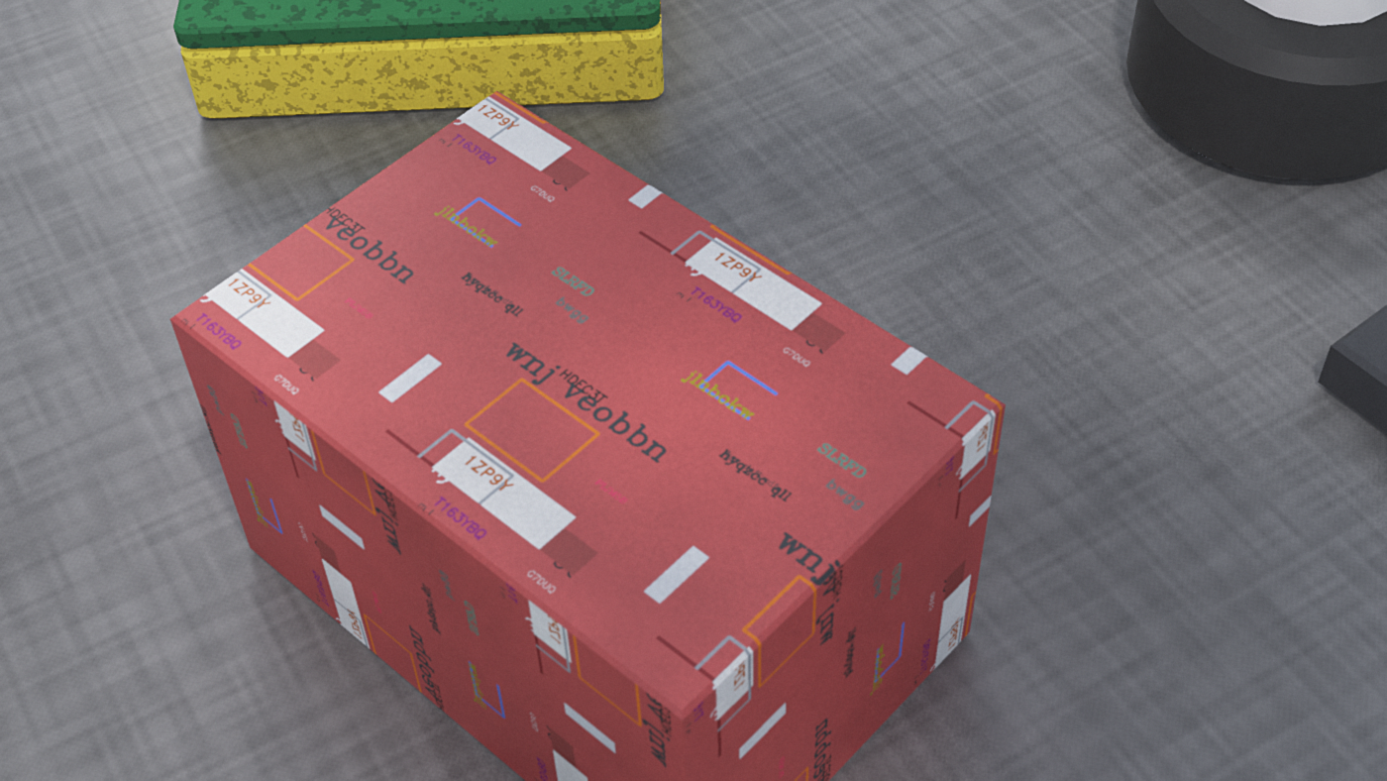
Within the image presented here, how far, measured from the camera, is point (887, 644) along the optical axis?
1.030 ft

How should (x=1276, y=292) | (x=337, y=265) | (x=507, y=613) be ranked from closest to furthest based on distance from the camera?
1. (x=507, y=613)
2. (x=337, y=265)
3. (x=1276, y=292)

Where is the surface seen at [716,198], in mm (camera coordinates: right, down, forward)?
(5, -43, 424)

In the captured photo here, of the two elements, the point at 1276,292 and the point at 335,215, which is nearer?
the point at 335,215

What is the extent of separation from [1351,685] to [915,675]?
79 millimetres

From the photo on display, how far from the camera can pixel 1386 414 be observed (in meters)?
0.372

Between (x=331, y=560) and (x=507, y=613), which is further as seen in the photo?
(x=331, y=560)

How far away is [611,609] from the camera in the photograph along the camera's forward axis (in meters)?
0.273

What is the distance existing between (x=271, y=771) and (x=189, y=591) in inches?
1.74

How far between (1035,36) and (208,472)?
0.223 meters

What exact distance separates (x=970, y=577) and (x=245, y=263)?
0.591ft

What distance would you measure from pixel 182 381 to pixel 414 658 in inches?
3.81

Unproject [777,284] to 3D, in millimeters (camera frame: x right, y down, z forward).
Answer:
(14, -18, 314)

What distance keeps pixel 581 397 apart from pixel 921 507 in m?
0.056

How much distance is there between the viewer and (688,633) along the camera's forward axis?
270 millimetres

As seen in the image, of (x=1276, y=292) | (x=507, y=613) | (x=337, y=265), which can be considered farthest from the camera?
(x=1276, y=292)

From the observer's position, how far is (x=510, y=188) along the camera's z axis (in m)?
0.331

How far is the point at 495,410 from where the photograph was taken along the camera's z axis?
0.298m

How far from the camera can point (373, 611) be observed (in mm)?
332

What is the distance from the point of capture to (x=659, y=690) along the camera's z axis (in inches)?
10.40

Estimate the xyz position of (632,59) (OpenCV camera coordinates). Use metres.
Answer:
(-0.014, -0.076, 0.434)

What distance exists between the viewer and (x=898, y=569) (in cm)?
29.9

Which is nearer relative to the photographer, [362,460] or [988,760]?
[362,460]
